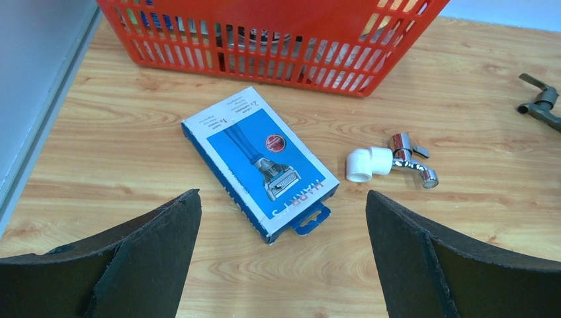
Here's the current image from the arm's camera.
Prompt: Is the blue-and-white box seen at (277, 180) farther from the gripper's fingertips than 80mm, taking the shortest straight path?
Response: Yes.

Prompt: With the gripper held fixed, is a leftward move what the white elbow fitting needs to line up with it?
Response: Yes.

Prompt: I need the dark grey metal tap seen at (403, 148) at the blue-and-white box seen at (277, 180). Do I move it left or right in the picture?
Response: Left.

